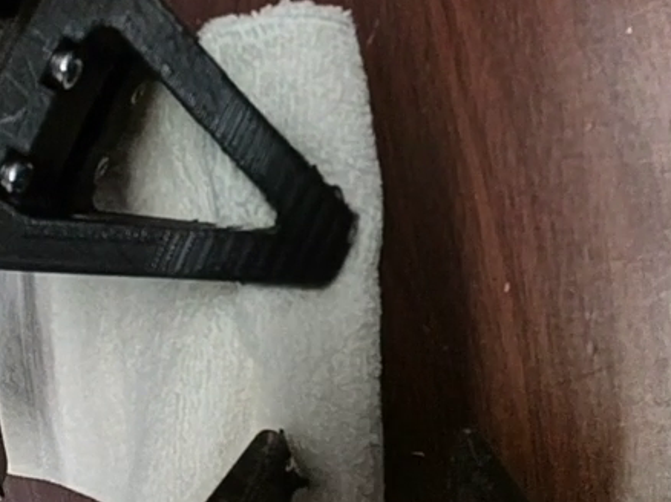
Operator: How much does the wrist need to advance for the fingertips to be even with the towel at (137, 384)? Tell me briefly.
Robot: Looks like 2.3 cm.
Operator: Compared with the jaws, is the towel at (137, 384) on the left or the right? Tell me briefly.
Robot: Easy: left.
